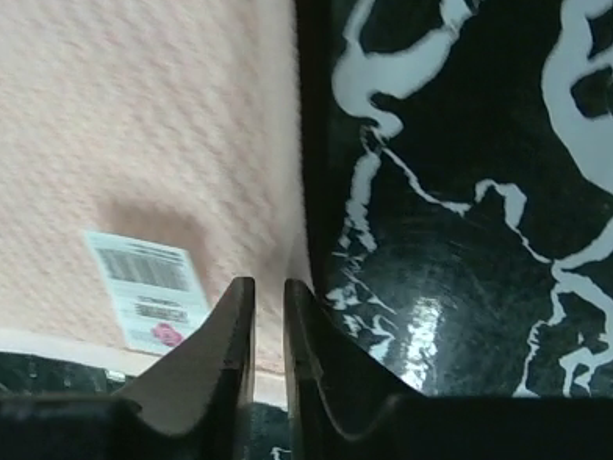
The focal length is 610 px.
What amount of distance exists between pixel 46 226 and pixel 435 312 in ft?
0.350

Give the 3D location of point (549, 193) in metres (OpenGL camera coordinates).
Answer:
(0.050, 0.008, -0.128)

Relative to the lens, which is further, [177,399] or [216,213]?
[216,213]

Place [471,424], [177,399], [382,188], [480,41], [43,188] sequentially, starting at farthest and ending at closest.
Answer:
1. [43,188]
2. [382,188]
3. [480,41]
4. [177,399]
5. [471,424]

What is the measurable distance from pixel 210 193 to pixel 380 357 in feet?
0.212

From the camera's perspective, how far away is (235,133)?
0.135 meters

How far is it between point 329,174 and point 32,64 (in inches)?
2.91

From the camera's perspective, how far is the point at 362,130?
0.132 meters

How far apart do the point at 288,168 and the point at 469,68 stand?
4.4 centimetres

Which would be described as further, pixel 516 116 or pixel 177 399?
pixel 516 116

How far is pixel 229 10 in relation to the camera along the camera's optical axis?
12.1 centimetres

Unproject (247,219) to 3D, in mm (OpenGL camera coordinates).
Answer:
(-14, 2, -147)

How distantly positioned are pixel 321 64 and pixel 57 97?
0.064 metres

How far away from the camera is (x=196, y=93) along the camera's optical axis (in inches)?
5.19

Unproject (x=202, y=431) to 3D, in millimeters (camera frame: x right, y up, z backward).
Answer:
(-11, -22, -66)

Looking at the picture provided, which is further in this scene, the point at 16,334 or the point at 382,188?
the point at 16,334

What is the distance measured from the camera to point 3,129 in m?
0.151

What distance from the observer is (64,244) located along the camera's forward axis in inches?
6.61

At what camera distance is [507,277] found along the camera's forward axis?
142mm

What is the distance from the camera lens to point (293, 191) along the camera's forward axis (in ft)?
0.462

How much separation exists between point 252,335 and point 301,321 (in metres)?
0.029

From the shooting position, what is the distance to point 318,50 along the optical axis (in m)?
0.125

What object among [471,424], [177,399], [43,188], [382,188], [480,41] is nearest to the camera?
[471,424]
